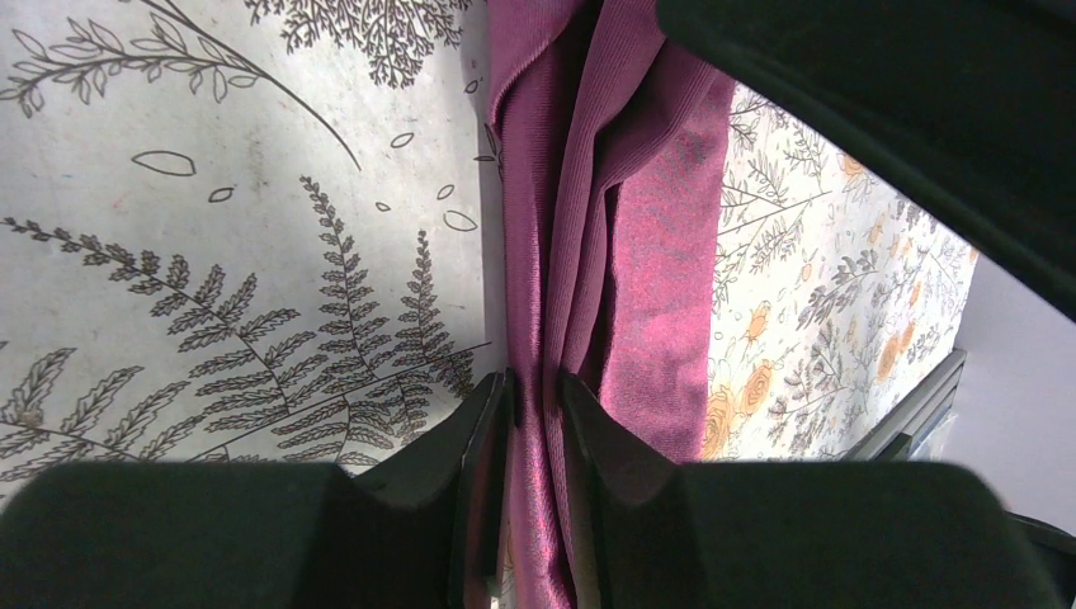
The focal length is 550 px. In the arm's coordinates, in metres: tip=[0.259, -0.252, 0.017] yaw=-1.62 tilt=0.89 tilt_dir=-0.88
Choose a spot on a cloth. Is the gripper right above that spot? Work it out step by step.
Cloth: at (588, 114)
Going straight down, the gripper lands at: (532, 379)
Offset right in the picture: about 0.006 m
Offset up in the picture: about 0.067 m
Picture right, in the arm's axes = (cos(yaw), sin(yaw)) = (cos(-1.62), sin(-1.62)) = (-0.049, -0.999)
Picture up, in the arm's axes = (-sin(yaw), cos(yaw)) = (0.999, -0.049)
Move = offset right * picture right + offset up * picture up = 0.006 * (-0.049, -0.999) + 0.067 * (0.999, -0.049) = (0.067, -0.009) m
New position = tip + move = (0.259, -0.252) + (0.067, -0.009) = (0.326, -0.261) m
Distance to move = sqrt(0.067^2 + (-0.009)^2) = 0.068 m
Lined up (within 0.02 m)? 0.068 >= 0.02, so no
